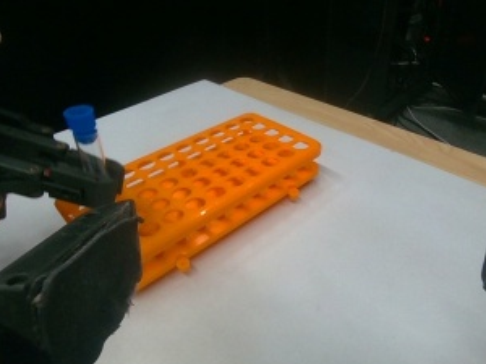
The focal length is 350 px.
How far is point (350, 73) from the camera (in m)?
1.554
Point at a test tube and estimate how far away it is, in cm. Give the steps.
Location: (78, 115)
Edges: (76, 105), (93, 173)
Span in the image = sqrt((93 - 76)^2 + (173 - 105)^2) = 70 px
Physical span ≈ 4.2 cm
Distance from the camera = focal length * physical span / span in the image = 350 * 4.2 / 70 = 21.0 cm
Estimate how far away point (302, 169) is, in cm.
38.5
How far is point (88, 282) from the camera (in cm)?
6.6
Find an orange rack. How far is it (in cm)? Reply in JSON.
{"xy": [211, 180], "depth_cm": 33.2}
